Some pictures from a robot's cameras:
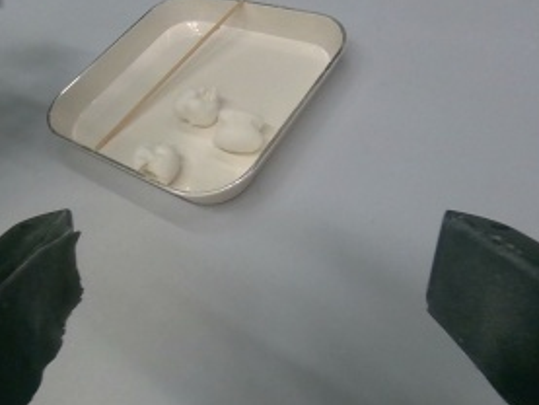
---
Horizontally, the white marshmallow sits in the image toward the left.
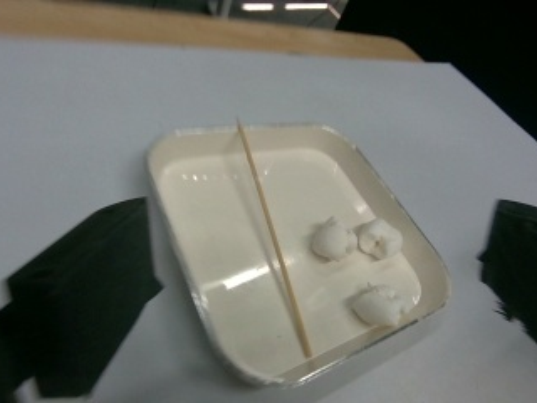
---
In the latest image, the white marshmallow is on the right.
